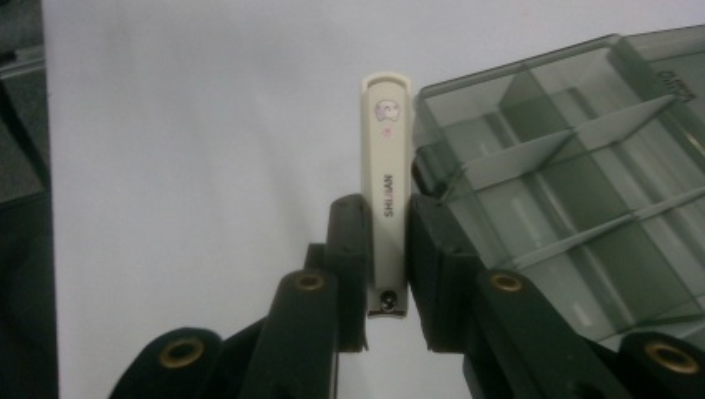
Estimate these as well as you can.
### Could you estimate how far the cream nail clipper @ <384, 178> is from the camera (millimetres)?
Depth: 88 millimetres.

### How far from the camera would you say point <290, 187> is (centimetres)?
It's 20.8 centimetres away.

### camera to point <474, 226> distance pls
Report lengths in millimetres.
Roughly 168 millimetres.

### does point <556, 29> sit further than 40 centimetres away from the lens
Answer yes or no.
No

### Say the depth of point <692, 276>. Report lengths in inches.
Close to 7.5 inches.

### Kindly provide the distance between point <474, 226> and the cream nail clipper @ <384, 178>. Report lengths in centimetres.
Estimated: 9.5 centimetres.

